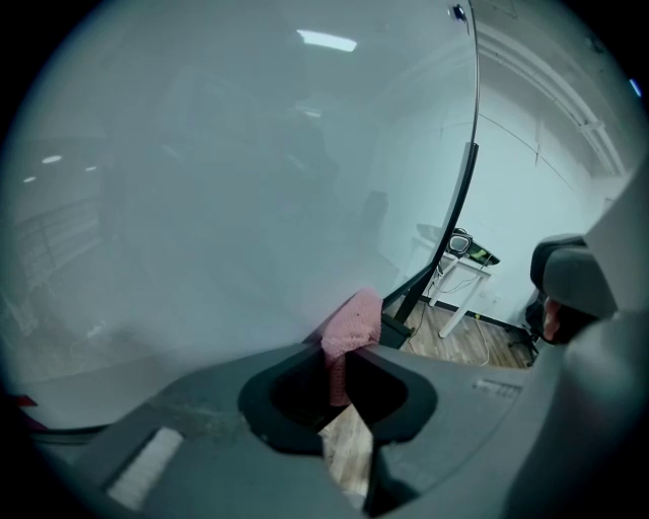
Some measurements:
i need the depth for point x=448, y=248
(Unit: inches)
34.3 in
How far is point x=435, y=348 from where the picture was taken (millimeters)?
1030 mm
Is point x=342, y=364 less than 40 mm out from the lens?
Nope
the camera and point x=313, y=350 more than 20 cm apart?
Nope
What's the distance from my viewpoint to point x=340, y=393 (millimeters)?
89 mm
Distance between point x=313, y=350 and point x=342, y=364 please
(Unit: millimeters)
21 mm
